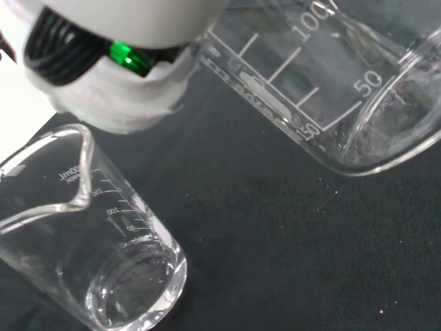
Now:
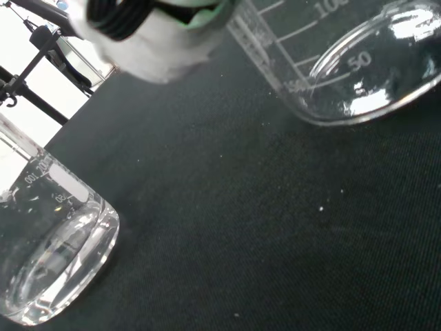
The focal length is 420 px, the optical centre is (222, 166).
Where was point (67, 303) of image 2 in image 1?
[153, 327]
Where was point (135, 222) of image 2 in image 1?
[202, 263]
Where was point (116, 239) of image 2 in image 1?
[187, 275]
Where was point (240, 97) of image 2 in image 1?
[289, 167]
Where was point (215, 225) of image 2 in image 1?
[289, 292]
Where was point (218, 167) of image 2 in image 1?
[280, 236]
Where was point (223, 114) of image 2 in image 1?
[274, 178]
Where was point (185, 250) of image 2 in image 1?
[265, 308]
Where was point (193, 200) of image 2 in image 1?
[261, 260]
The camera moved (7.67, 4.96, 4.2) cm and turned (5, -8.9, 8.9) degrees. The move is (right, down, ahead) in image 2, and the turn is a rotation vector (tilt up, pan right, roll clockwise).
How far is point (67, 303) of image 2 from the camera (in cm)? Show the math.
Match in image 1: (153, 327)
Lens distortion: small
Without the rotation = (153, 327) rotated by (-5, 8.9, -8.9) degrees = (247, 373)
Shift in x = 247 - 67 = 180 px
Pixels from centre = 247 - 222 = 25 px
Depth = (focal length * move right - pixels from centre * move ahead) / shift = (420 * 7.67 - 25 * 4.2) / 180 = (3221.4 - 105) / 180 = 3116.4 / 180 = 17.3 cm
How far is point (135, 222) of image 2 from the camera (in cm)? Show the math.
Match in image 1: (202, 263)
Lens distortion: small
Without the rotation = (202, 263) rotated by (-5, 8.9, -8.9) degrees = (286, 300)
Shift in x = 286 - 135 = 151 px
Pixels from centre = 286 - 222 = 64 px
Depth = (focal length * move right - pixels from centre * move ahead) / shift = (420 * 7.67 - 64 * 4.2) / 151 = (3221.4 - 268.8) / 151 = 2952.6 / 151 = 19.6 cm
